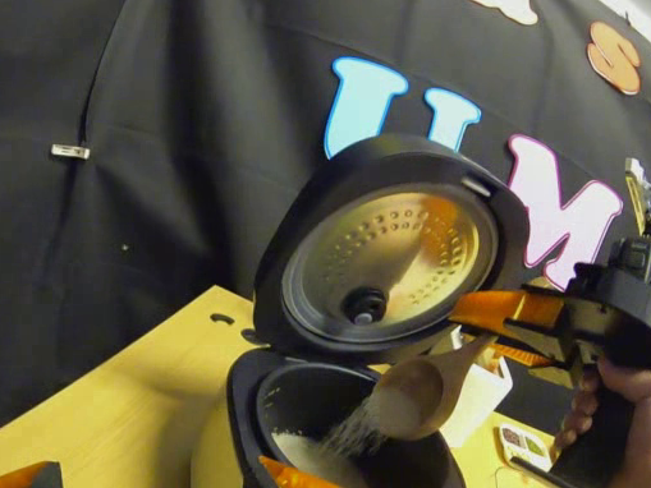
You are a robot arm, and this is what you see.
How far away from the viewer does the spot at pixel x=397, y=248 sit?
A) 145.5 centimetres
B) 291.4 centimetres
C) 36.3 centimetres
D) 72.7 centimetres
C
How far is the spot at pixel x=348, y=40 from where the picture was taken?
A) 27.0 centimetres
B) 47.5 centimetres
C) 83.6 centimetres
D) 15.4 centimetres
C
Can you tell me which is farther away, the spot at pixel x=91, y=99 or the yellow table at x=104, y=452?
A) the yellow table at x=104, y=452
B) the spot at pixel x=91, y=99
B
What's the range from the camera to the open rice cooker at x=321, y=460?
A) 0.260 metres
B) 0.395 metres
B
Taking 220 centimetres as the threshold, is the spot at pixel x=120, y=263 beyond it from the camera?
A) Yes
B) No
B
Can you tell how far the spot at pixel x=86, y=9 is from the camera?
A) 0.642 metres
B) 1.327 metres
A
